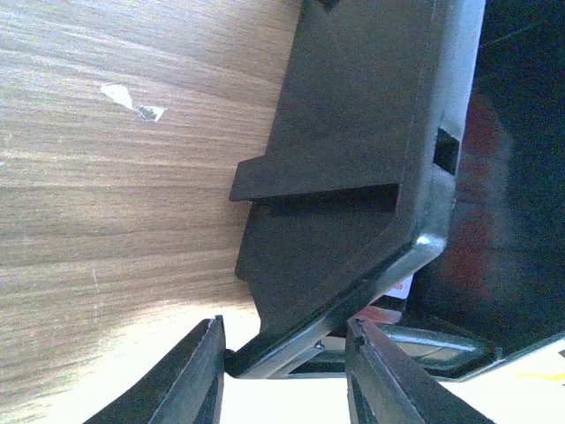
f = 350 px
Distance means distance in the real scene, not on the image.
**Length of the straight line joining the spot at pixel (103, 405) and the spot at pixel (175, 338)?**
2.6 centimeters

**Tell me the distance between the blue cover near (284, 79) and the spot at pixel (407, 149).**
Not in frame

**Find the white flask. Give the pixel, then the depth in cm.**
No white flask visible

